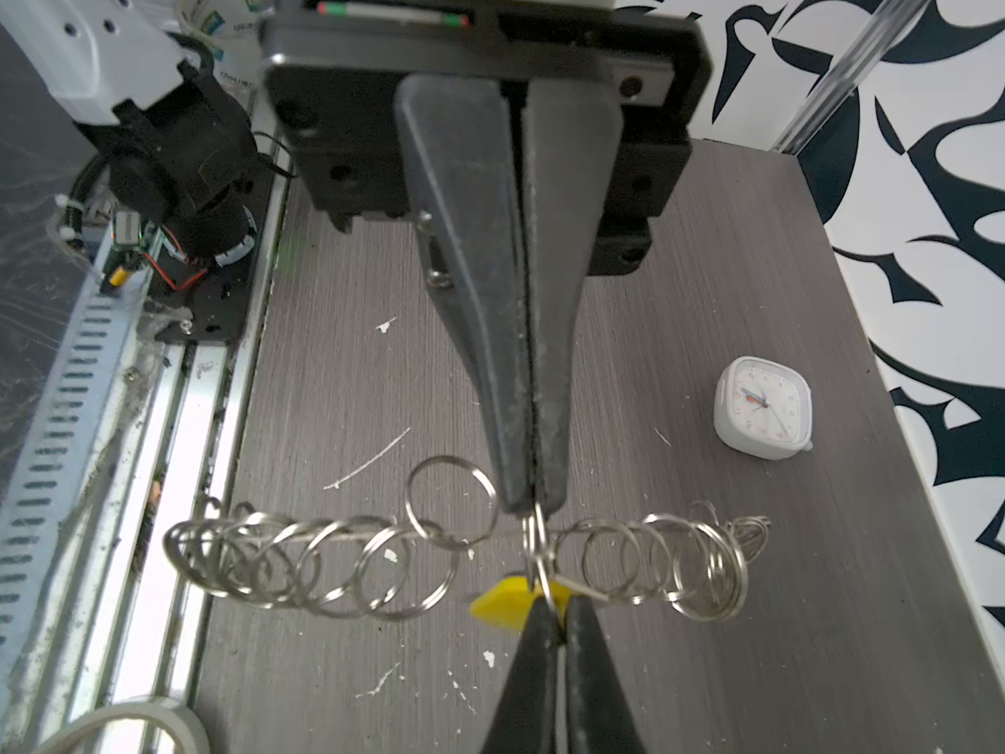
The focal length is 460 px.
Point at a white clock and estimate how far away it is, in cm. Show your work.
Pixel: (765, 396)
Edge pixels: (762, 457), (764, 359)
Size in pixels = √((764 - 762)² + (457 - 359)²) = 98 px
Real size ≈ 9.8 cm
Distance from the camera = focal length × real size / size in pixels = 460 × 9.8 / 98 = 46.0 cm
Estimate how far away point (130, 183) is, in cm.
31.7
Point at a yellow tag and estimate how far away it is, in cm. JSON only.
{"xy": [499, 608], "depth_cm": 9.0}
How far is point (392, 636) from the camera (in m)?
0.341
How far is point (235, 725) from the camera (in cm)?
29.8
